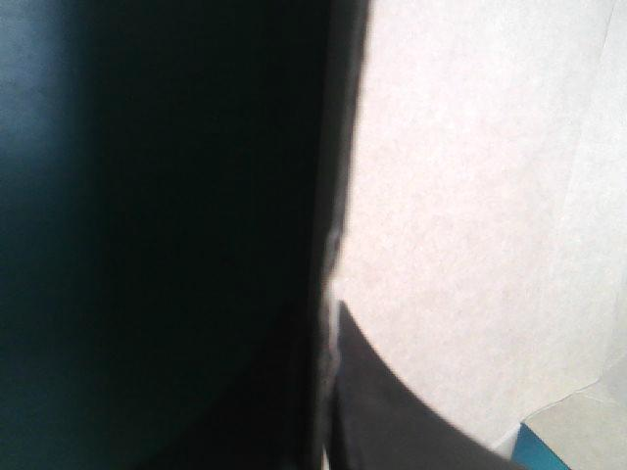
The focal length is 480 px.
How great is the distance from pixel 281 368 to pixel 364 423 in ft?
0.069

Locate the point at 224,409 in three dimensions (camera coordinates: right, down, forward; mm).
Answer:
(-13, 30, 73)

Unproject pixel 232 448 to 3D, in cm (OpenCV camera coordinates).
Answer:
(-1.0, 3.0, 6.2)

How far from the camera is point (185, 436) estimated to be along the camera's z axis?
66 millimetres

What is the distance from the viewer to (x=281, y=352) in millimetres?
90

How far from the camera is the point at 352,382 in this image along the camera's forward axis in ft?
0.264

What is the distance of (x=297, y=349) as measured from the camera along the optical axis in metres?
0.093

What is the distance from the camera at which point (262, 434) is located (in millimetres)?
66

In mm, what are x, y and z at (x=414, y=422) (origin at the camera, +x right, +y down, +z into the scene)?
(15, 30, 68)

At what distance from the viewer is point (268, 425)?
6.8 cm

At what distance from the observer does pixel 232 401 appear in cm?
7.5

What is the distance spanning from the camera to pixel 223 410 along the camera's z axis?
73mm

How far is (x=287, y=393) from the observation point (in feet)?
0.257
